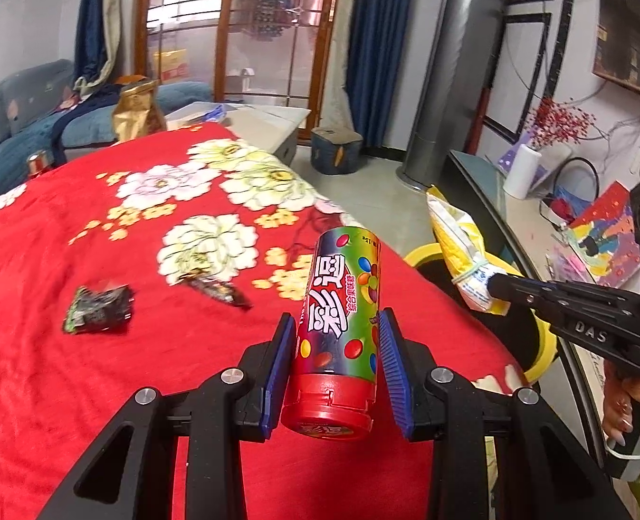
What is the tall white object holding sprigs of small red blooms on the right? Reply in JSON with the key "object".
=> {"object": "vase"}
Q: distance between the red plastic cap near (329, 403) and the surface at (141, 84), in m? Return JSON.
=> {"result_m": 1.041}
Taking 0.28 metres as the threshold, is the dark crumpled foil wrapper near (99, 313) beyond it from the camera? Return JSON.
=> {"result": false}
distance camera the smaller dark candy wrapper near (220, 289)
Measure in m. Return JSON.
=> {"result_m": 0.243}
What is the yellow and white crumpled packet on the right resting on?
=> It is resting on the rim of a bin with a yellow edge.
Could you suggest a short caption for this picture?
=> Robot gripper reaching for a colorful candy tube
